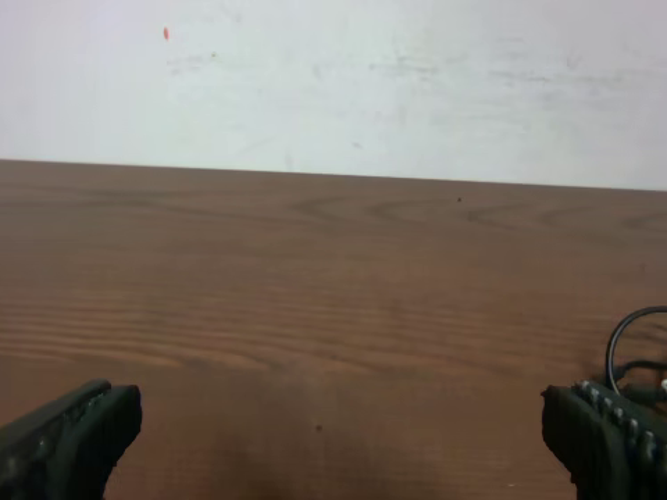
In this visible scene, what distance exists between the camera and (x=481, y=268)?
0.429 meters

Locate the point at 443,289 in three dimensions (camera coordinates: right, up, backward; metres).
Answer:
(0.099, -0.035, -0.402)

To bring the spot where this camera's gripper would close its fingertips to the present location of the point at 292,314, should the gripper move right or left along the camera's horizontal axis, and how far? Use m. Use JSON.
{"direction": "left", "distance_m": 0.035}

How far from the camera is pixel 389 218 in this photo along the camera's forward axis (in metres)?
0.509

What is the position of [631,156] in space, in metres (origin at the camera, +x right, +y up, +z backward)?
(0.399, 0.126, -0.586)

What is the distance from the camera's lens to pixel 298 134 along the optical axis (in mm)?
582

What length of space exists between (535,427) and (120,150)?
0.573 meters

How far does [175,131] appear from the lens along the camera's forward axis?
584mm

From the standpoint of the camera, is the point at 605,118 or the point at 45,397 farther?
the point at 605,118

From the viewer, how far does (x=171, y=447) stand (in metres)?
0.263

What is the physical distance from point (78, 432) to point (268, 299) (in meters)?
0.311

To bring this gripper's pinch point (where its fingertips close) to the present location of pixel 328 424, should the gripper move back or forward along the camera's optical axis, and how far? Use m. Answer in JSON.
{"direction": "forward", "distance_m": 0.185}

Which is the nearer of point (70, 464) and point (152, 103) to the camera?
point (70, 464)

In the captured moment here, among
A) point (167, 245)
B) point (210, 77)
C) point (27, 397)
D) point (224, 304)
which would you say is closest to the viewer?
point (27, 397)

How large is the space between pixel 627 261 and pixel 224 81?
49.5 centimetres

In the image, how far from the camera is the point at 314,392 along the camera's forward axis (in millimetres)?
301

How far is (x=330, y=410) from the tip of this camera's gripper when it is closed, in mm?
205

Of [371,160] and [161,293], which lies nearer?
[161,293]

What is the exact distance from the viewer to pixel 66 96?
565 millimetres

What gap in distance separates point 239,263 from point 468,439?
0.253 m

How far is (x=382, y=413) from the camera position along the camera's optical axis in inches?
11.34

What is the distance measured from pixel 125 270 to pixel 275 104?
275 mm

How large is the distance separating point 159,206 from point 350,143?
0.247m

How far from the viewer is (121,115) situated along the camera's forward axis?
57.5 centimetres

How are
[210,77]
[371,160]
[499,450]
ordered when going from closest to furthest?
[499,450] < [210,77] < [371,160]

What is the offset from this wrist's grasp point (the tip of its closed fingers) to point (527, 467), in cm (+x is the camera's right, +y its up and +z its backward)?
(11.1, -9.3, -16.2)

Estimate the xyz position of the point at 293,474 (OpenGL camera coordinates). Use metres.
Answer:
(-0.022, -0.125, -0.251)
